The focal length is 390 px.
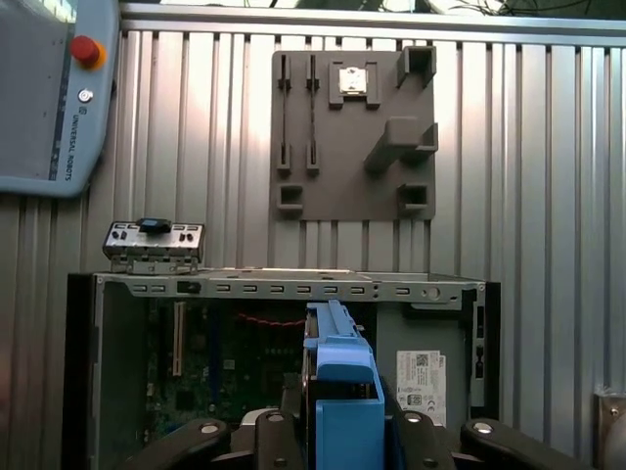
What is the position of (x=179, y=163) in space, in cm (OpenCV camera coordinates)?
(-17.2, -9.9, 49.6)

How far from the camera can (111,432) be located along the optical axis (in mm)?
351

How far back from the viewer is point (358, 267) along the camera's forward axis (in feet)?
1.616

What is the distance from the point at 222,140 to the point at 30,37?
0.845 ft

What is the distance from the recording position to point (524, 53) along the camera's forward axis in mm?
510

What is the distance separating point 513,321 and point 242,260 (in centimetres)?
35.8

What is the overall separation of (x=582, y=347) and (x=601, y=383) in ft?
0.173

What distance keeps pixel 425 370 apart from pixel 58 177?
459mm

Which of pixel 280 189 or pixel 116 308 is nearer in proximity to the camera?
pixel 116 308

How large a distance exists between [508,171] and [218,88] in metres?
0.393

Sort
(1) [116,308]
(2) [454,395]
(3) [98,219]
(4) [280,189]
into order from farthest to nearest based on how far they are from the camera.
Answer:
(3) [98,219] → (4) [280,189] → (1) [116,308] → (2) [454,395]

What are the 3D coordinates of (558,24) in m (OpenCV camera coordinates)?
(0.328, -0.287, 0.510)

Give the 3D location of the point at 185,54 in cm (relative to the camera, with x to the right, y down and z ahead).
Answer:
(-16.7, -24.3, 50.2)

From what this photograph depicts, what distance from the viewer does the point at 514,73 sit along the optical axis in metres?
0.509

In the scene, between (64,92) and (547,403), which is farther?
(547,403)

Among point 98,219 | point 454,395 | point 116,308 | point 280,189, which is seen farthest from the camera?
point 98,219

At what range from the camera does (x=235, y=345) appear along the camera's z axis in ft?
1.538

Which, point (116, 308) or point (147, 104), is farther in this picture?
point (147, 104)

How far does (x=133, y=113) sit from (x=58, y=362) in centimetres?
33.2

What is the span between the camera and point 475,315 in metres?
0.326

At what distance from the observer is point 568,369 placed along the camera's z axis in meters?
0.498

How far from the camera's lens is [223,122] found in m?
0.499

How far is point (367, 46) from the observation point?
0.509 metres
